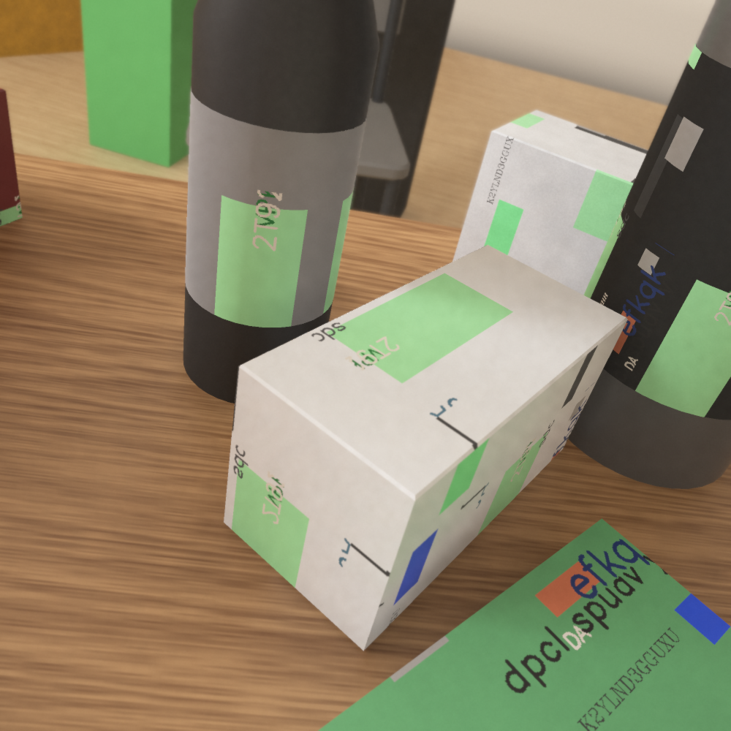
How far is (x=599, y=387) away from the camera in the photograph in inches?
11.14

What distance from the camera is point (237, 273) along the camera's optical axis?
24.5cm

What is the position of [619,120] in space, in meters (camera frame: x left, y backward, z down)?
(-1.373, -3.722, -1.326)

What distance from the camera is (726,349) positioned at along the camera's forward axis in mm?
247

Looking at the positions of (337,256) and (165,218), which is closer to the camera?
(337,256)

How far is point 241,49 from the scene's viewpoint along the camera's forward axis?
7.90 inches

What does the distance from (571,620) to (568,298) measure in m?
0.116

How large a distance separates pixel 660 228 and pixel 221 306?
6.35 inches

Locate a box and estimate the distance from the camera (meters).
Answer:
(408, 430), 0.183 meters

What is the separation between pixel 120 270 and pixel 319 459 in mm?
206

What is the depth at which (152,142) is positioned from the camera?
2.186 m

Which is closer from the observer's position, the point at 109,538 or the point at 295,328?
the point at 109,538

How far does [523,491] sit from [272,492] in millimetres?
113

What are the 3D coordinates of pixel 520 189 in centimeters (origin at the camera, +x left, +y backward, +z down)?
(-8.0, -35.6, -9.1)

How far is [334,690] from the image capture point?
19.6 cm

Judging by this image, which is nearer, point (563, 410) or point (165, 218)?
point (563, 410)

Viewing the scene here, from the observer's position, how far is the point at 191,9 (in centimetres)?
204.7

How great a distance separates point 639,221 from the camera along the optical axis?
0.839 ft
